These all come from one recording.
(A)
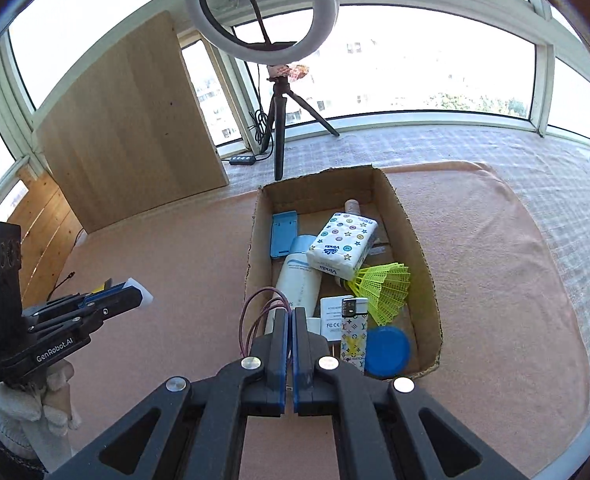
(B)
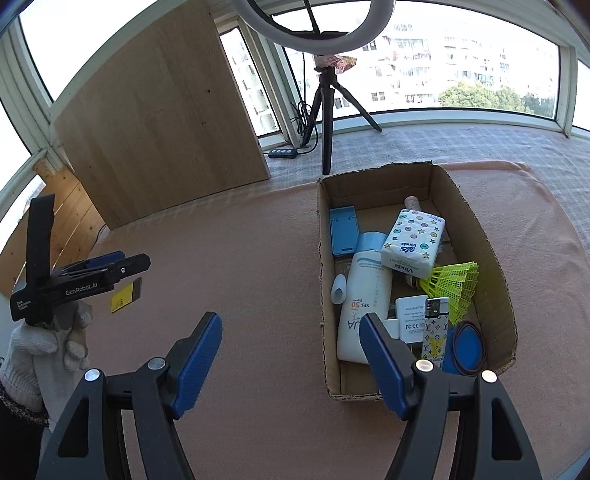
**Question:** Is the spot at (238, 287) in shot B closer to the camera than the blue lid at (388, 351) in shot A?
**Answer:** No

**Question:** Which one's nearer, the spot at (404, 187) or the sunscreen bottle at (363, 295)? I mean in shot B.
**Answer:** The sunscreen bottle at (363, 295)

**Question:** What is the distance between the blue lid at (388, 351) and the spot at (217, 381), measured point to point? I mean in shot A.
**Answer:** Roughly 18 cm

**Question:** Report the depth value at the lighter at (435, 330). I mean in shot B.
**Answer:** Roughly 17 cm

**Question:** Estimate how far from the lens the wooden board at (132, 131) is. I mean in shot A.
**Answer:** Roughly 39 cm

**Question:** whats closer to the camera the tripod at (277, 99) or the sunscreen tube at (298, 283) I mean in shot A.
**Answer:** The sunscreen tube

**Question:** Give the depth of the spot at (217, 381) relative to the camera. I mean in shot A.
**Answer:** Roughly 6 cm

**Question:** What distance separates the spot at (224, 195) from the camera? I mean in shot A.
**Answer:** Roughly 46 cm

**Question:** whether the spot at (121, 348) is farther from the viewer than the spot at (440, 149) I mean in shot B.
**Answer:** No

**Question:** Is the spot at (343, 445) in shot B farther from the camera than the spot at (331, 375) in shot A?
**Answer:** Yes

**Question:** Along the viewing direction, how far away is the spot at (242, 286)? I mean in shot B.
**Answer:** Roughly 32 cm

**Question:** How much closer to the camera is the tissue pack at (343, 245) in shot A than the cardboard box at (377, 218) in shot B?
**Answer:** 8 cm

